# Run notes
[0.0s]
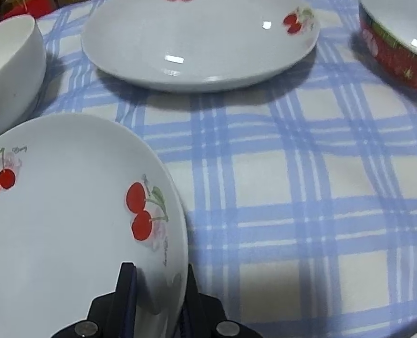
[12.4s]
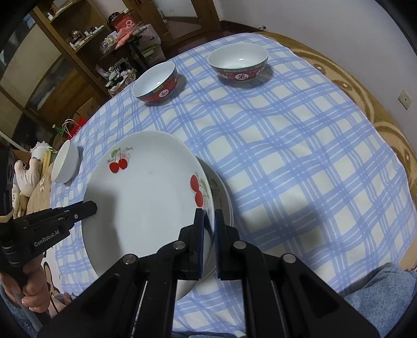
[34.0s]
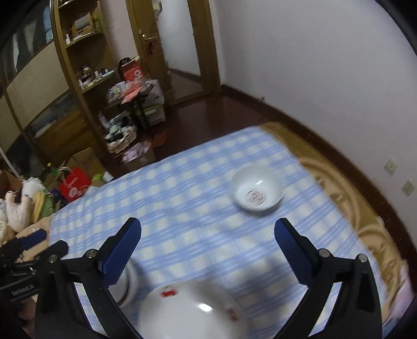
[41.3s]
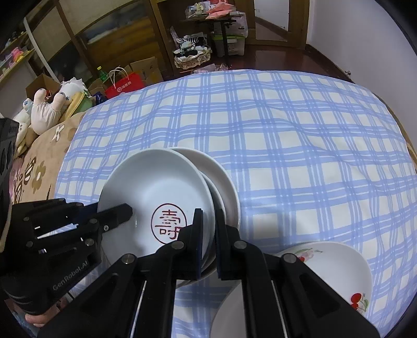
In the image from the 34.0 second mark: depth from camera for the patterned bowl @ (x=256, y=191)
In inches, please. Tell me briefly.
Approximately 14.3 in.
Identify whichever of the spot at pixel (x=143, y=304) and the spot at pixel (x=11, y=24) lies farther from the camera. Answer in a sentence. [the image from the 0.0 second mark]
The spot at pixel (x=11, y=24) lies farther out.
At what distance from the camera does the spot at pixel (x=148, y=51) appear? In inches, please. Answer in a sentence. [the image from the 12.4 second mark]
The camera is 44.1 in from the spot at pixel (x=148, y=51).
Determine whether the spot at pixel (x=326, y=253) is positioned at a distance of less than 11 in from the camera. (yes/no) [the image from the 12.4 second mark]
Yes
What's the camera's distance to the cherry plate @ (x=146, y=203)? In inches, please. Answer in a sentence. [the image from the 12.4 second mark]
I'd say 6.7 in.
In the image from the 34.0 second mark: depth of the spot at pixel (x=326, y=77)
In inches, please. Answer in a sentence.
It's roughly 27.7 in from the lens.
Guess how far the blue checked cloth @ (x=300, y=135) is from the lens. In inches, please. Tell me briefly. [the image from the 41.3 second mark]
8.0 in, roughly.
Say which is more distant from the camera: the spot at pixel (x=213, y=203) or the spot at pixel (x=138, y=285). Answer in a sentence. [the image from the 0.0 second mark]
I'd go with the spot at pixel (x=213, y=203).
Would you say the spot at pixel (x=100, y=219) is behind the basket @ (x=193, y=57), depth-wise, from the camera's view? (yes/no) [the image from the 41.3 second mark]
No
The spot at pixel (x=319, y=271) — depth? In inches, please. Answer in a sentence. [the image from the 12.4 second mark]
It's 5.2 in away.
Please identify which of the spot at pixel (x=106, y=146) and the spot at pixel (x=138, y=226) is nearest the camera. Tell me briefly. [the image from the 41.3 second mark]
Going with the spot at pixel (x=138, y=226).
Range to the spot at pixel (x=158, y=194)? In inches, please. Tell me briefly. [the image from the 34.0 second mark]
16.4 in or so.
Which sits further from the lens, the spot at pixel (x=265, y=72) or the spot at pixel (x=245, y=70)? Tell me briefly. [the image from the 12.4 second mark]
The spot at pixel (x=265, y=72).
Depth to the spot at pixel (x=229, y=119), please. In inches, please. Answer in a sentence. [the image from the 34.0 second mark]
I'd estimate 59.3 in.
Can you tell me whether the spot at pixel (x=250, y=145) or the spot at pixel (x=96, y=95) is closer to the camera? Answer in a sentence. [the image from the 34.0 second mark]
The nearer one is the spot at pixel (x=250, y=145).
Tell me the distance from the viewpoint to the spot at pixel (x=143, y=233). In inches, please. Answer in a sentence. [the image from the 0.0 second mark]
It's 5.1 in away.
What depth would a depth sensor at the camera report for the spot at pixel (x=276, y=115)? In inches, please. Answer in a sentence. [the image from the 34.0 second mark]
The camera is 54.3 in from the spot at pixel (x=276, y=115).
